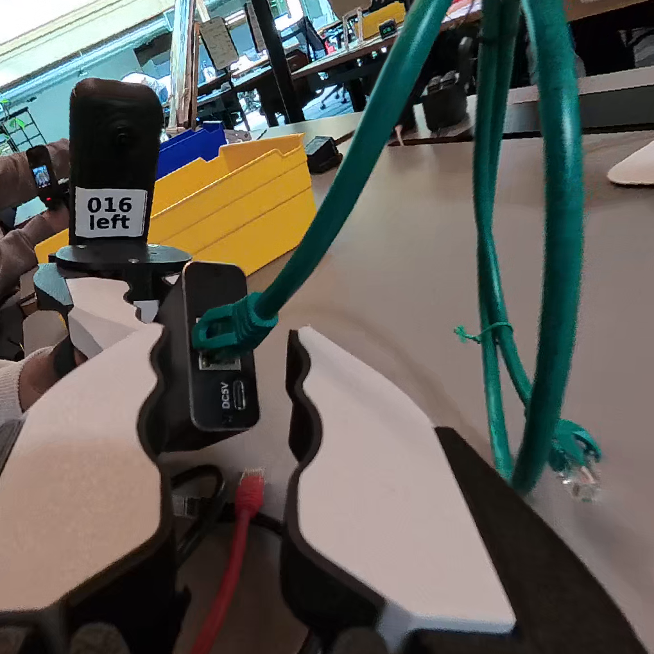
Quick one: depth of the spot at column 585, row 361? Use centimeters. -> 28.3 centimeters.
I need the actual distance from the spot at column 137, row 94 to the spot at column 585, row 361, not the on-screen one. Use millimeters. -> 256 millimeters.
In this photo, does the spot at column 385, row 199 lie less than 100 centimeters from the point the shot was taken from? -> Yes.
